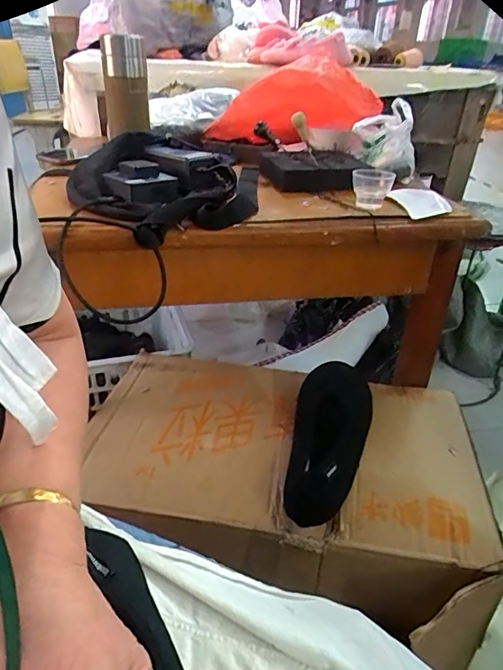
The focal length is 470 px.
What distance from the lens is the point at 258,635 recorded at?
12.74 inches

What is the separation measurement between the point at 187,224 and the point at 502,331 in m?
1.017

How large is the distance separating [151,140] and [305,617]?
0.647m

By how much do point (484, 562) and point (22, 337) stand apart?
53.1cm

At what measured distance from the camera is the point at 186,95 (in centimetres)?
100.0

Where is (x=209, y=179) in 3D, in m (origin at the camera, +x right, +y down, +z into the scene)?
(-0.060, -0.223, 0.668)

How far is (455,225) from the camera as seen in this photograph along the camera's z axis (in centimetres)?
62.2

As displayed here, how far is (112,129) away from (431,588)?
0.801 metres

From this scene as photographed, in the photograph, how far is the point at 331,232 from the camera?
585mm

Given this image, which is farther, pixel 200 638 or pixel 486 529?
pixel 486 529

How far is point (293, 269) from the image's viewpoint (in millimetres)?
605

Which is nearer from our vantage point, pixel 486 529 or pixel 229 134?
pixel 486 529

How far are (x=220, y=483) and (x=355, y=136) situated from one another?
0.596 meters

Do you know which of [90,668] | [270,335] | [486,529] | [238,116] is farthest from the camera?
[270,335]

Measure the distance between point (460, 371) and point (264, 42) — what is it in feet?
3.252

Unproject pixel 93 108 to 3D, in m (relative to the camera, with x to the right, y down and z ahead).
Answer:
(-0.347, -0.497, 1.026)

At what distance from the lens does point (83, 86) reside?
1003 millimetres

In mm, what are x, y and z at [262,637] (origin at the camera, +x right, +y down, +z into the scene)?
(7, 210, 323)

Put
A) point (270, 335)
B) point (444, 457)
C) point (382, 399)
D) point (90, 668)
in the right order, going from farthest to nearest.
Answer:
point (270, 335) → point (382, 399) → point (444, 457) → point (90, 668)

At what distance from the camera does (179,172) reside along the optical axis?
2.093ft

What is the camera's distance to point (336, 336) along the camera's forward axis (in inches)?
46.55

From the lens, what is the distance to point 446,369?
1264 mm

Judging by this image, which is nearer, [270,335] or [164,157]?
[164,157]
